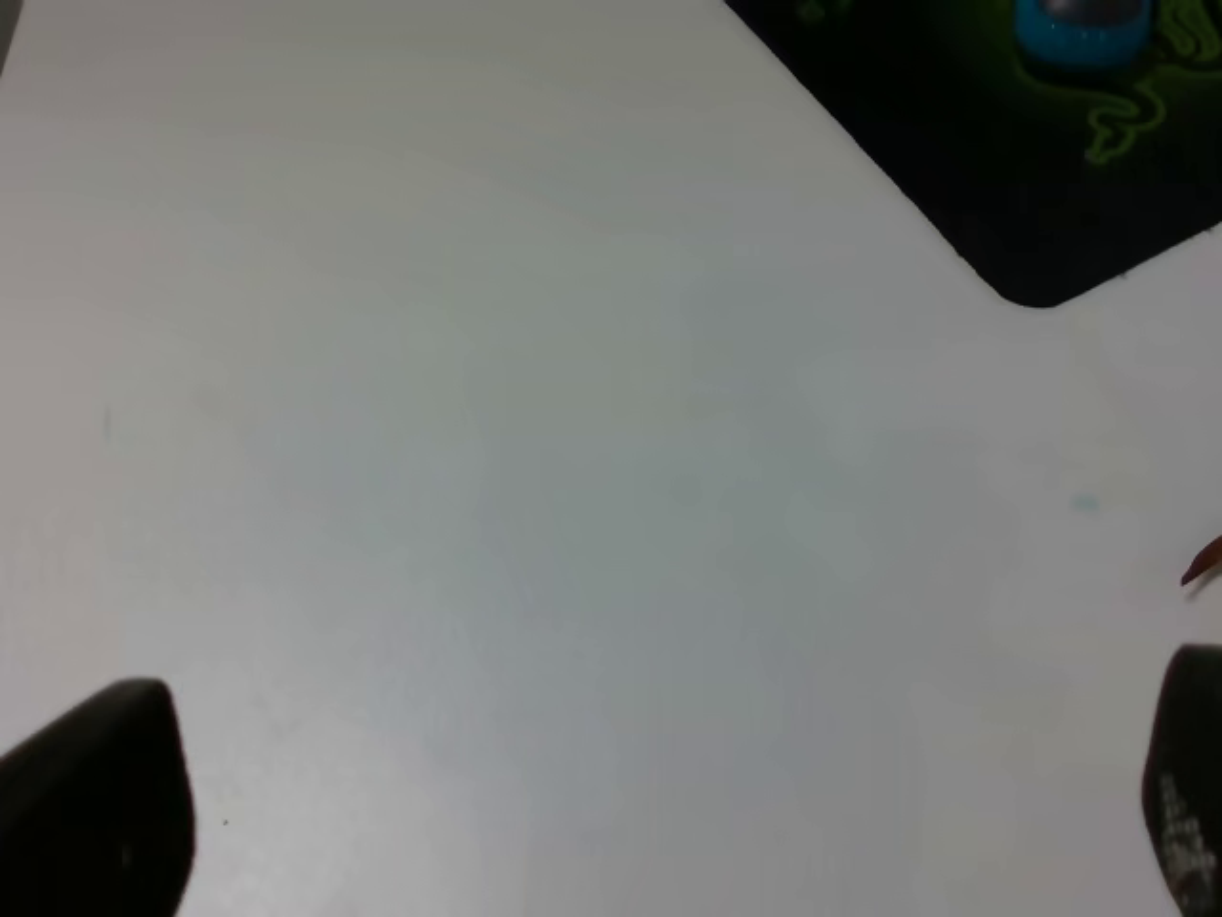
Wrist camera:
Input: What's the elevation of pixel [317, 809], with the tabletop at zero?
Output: 0.0 cm
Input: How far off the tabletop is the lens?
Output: 35.3 cm
